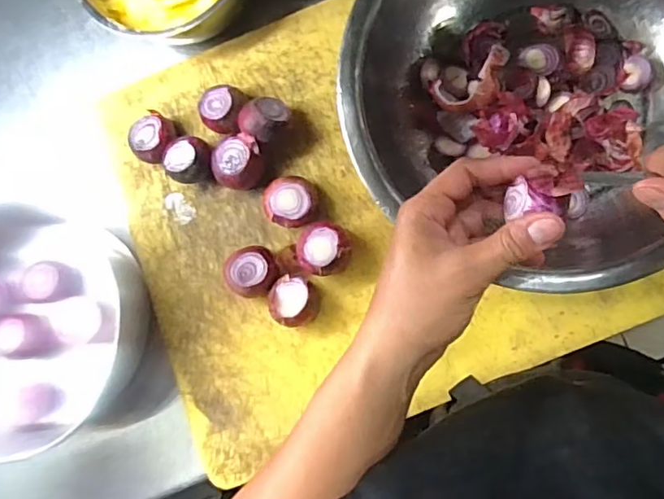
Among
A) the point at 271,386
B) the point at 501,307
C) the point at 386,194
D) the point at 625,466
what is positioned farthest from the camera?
the point at 271,386

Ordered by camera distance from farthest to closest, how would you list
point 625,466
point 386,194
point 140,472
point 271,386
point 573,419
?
point 140,472 → point 271,386 → point 386,194 → point 573,419 → point 625,466

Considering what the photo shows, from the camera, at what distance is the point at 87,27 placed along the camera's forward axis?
63.9 centimetres

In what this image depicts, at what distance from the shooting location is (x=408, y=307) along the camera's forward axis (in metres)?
0.30

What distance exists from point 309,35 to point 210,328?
29.7cm

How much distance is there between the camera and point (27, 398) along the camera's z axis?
596 millimetres

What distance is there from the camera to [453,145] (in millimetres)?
484

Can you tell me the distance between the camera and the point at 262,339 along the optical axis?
0.54m

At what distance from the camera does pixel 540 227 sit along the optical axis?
0.28m

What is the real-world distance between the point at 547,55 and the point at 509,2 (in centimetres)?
6.5

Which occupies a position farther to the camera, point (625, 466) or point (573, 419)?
point (573, 419)

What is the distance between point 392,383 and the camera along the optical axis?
318 millimetres

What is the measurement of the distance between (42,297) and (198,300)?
149 mm

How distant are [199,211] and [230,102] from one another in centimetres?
10.9

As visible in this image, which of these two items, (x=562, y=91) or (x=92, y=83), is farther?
(x=92, y=83)

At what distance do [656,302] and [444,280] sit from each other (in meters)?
0.27

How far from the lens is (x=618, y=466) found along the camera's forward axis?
0.26 metres

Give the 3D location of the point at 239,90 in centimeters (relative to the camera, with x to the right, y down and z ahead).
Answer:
(-8.6, -15.3, 54.0)

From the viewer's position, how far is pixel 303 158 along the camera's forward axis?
53.4 cm

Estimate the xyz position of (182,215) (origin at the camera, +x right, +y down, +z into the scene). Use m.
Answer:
(-0.139, -0.036, 0.568)

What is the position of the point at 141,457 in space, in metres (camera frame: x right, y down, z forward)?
(-0.173, 0.193, 0.593)

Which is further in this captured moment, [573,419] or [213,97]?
[213,97]

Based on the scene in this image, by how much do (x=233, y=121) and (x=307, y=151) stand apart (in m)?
0.07
